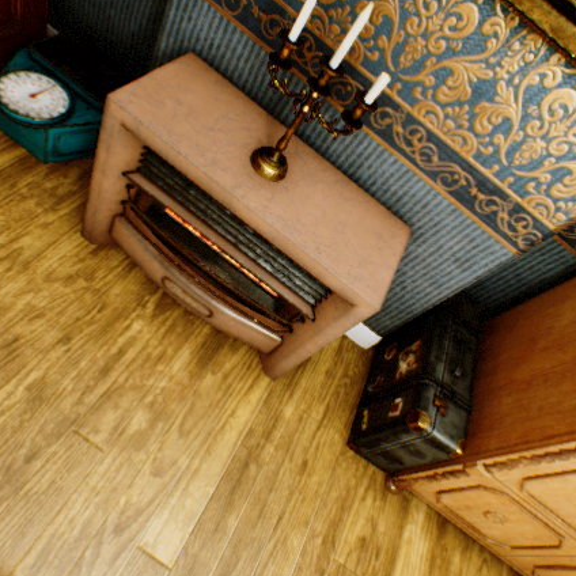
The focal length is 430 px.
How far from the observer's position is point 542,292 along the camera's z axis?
214cm

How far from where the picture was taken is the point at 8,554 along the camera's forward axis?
1.54 meters

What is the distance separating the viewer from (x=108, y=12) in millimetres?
2212

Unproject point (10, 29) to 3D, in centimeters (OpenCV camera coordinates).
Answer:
(-140, -131, 211)

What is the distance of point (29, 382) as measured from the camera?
5.84ft

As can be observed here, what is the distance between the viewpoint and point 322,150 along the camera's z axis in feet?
6.03

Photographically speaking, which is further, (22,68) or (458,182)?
(22,68)

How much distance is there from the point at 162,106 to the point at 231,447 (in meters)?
1.47

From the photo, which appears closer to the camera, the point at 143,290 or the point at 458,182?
the point at 458,182

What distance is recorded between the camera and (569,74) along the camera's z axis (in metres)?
1.28

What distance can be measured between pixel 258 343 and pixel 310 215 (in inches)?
31.0

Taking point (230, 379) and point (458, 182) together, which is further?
point (230, 379)

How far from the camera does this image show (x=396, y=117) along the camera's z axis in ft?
5.26

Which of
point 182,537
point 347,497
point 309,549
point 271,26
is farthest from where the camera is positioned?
point 347,497

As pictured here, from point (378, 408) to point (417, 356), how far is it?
1.05 ft

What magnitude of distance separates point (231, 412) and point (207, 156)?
3.92ft

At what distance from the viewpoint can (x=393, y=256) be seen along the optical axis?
5.70 feet

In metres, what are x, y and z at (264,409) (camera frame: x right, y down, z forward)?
(-0.11, 0.58, 2.18)

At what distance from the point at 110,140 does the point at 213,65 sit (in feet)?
1.85

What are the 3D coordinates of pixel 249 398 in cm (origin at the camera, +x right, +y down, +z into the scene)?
(-19, 53, 217)

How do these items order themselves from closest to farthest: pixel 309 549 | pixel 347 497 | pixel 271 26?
pixel 271 26, pixel 309 549, pixel 347 497

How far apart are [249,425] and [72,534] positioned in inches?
31.0

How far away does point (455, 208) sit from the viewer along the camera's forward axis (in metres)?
1.76
